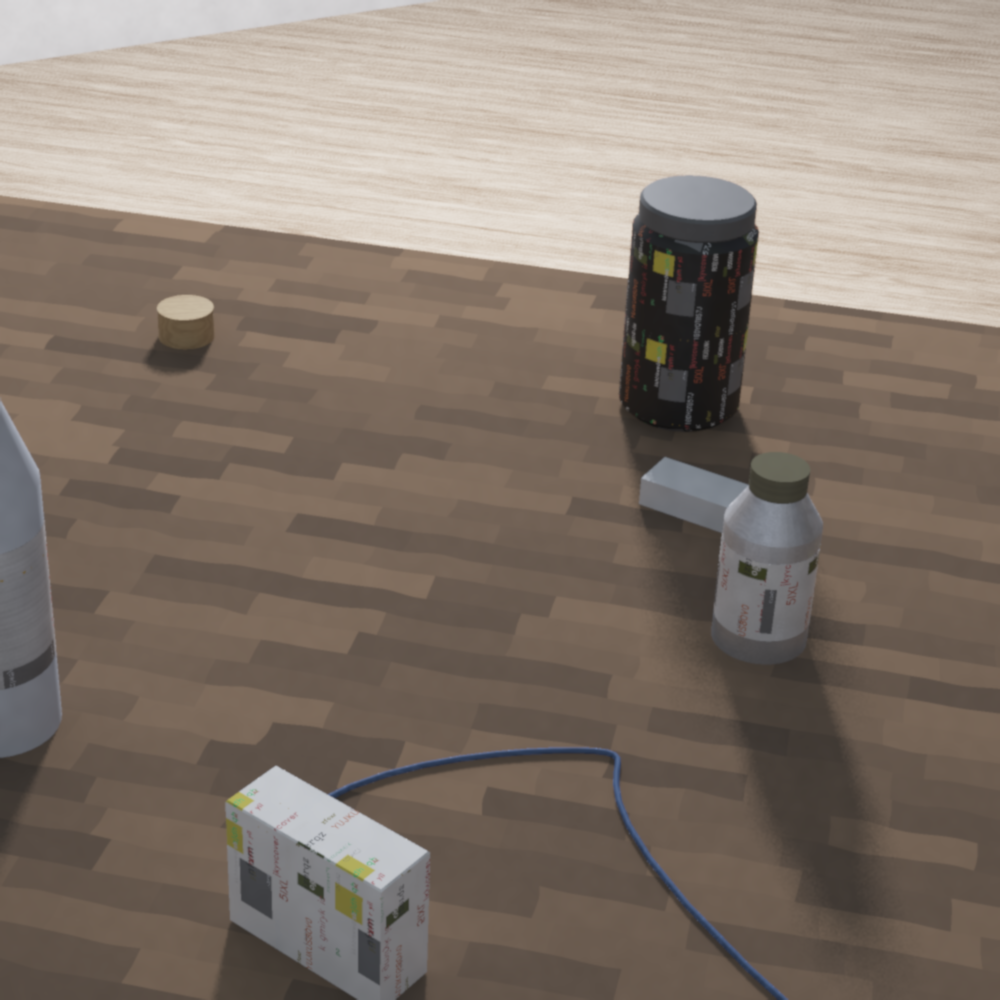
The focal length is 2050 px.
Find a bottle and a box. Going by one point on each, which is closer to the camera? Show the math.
Bottle: pixel (768, 564), depth ≈ 104.2 cm
Box: pixel (328, 886), depth ≈ 83.9 cm
Compare the depths: 83.9 < 104.2
Closer: box
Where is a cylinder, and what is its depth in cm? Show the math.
Position in the image: (185, 322)
Edges: (158, 323), (213, 321)
Size in the image = √((213 - 158)² + (323 - 321)²) = 55 px
Actual size ≈ 3.6 cm
Depth = focal length × actual size / size in the image = 2050 × 3.6 / 55 = 134.2 cm
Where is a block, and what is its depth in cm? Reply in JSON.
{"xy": [689, 493], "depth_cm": 118.4}
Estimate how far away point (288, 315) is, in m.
1.40
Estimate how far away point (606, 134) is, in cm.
384.9
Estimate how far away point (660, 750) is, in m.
1.01
